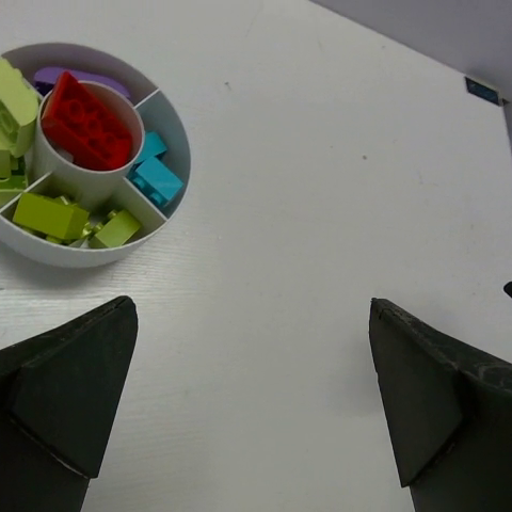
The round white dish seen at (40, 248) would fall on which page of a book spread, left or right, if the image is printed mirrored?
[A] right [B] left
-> [A]
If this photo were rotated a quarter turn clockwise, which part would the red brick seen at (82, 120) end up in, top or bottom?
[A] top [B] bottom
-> [A]
